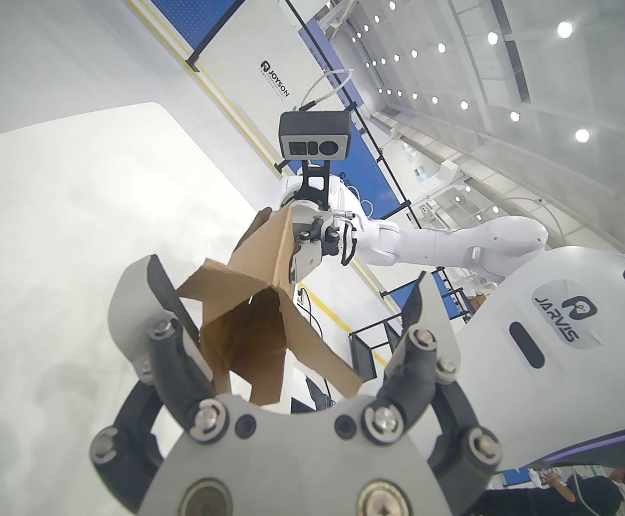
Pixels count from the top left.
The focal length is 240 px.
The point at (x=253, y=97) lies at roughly 2530 mm from the camera.
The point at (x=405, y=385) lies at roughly 62 mm from the camera.
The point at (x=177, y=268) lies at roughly 383 mm from the camera.
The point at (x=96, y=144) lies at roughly 357 mm from the camera.
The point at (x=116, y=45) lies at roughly 1505 mm from the camera.
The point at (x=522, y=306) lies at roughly 324 mm from the camera.
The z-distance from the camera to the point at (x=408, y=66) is 4759 mm.
